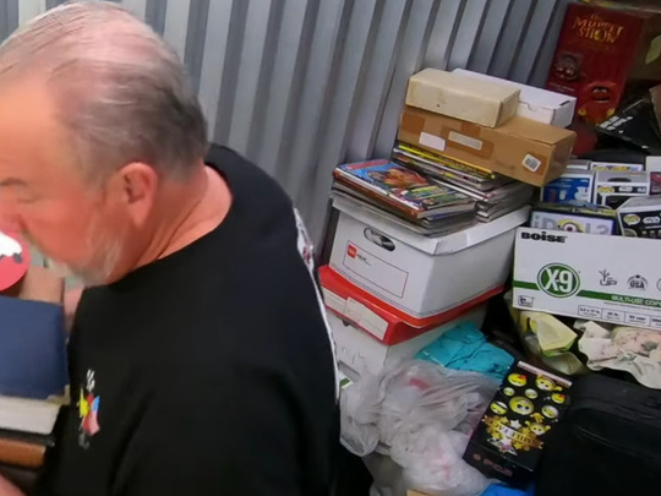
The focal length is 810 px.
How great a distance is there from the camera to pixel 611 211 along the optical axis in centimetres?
175

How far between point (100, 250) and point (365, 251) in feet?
3.35

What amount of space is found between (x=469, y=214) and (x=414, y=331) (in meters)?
0.27

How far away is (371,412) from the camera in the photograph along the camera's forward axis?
1.61 m

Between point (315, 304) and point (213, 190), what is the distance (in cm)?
15

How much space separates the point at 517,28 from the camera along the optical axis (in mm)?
1879

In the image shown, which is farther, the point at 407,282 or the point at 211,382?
the point at 407,282

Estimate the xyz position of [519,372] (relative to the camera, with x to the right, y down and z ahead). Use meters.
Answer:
(0.38, 0.25, 1.64)

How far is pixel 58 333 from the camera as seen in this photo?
0.81 meters

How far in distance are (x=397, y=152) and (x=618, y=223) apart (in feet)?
1.60

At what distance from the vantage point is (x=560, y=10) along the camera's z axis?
1943mm

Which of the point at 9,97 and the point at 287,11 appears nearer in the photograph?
the point at 9,97

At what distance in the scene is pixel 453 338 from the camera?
1.79 metres

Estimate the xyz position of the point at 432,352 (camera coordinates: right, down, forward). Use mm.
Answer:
(221, 225, 1768)

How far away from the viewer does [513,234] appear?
1.75 metres

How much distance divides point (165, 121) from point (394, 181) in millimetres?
1002

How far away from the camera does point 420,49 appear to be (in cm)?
168

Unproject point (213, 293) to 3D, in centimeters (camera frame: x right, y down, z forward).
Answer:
(-10, 4, 69)

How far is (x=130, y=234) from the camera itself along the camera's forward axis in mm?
703

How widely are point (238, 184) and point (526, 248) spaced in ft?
3.50

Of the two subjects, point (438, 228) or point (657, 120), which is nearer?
point (438, 228)

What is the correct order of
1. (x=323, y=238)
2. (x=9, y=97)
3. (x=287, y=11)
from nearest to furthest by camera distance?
1. (x=9, y=97)
2. (x=287, y=11)
3. (x=323, y=238)

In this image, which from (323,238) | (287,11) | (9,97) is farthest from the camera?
(323,238)
